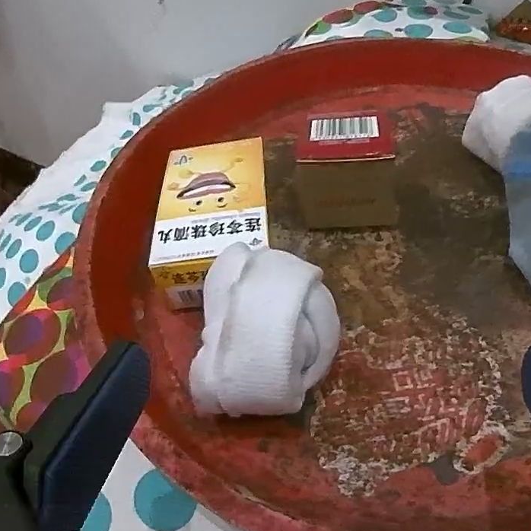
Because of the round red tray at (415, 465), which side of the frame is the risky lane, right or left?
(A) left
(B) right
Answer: (B) right
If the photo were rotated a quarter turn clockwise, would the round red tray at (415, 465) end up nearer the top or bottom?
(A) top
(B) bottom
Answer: (B) bottom
